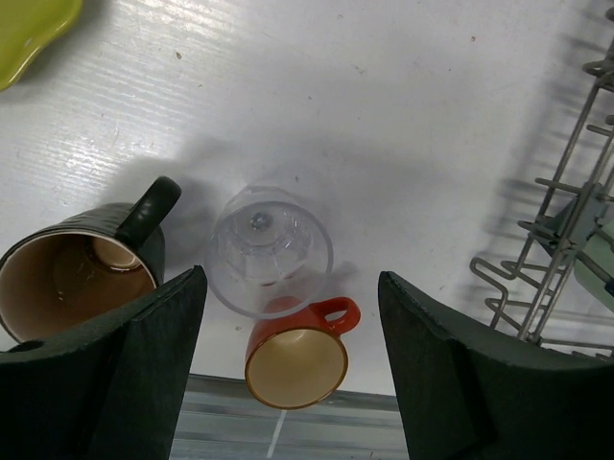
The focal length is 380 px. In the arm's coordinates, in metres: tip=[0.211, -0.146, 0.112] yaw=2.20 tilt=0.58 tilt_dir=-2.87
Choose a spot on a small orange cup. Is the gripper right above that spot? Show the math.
Small orange cup: at (297, 359)
Where the gripper would land: (261, 206)
Gap right in the picture ≈ 0.019 m
Gap up in the picture ≈ -0.105 m
Picture right, in the arm's axes = (cos(yaw), sin(yaw)) = (cos(2.20), sin(2.20)) = (-0.589, 0.808)
Picture up, in the arm's axes = (-sin(yaw), cos(yaw)) = (-0.808, -0.589)
Move = gap right * picture right + gap up * picture up = 0.019 * (-0.589, 0.808) + (-0.105) * (-0.808, -0.589) = (0.074, 0.077) m
Goal = tip + move = (0.211, -0.146) + (0.074, 0.077) = (0.285, -0.069) m
Length of the move = sqrt(0.074^2 + 0.077^2) = 0.107 m
Lined up (within 0.02 m)? 0.107 >= 0.02, so no
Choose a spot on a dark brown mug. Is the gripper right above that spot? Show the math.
Dark brown mug: at (82, 267)
Where the gripper would land: (261, 206)
Gap right in the picture ≈ -0.109 m
Gap up in the picture ≈ -0.027 m
Picture right, in the arm's axes = (cos(yaw), sin(yaw)) = (cos(2.20), sin(2.20)) = (-0.589, 0.808)
Picture up, in the arm's axes = (-sin(yaw), cos(yaw)) = (-0.808, -0.589)
Move = gap right * picture right + gap up * picture up = -0.109 * (-0.589, 0.808) + (-0.027) * (-0.808, -0.589) = (0.086, -0.072) m
Goal = tip + move = (0.211, -0.146) + (0.086, -0.072) = (0.297, -0.218) m
Length of the move = sqrt(0.086^2 + (-0.072)^2) = 0.112 m
Lined up (within 0.02 m)? 0.112 >= 0.02, so no
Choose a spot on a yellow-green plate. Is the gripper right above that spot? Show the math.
Yellow-green plate: at (31, 23)
Where the gripper would land: (261, 206)
Gap right in the picture ≈ -0.110 m
Gap up in the picture ≈ 0.101 m
Picture right, in the arm's axes = (cos(yaw), sin(yaw)) = (cos(2.20), sin(2.20)) = (-0.589, 0.808)
Picture up, in the arm's axes = (-sin(yaw), cos(yaw)) = (-0.808, -0.589)
Move = gap right * picture right + gap up * picture up = -0.110 * (-0.589, 0.808) + 0.101 * (-0.808, -0.589) = (-0.017, -0.148) m
Goal = tip + move = (0.211, -0.146) + (-0.017, -0.148) = (0.194, -0.294) m
Length of the move = sqrt((-0.017)^2 + (-0.148)^2) = 0.149 m
Lined up (within 0.02 m)? 0.149 >= 0.02, so no
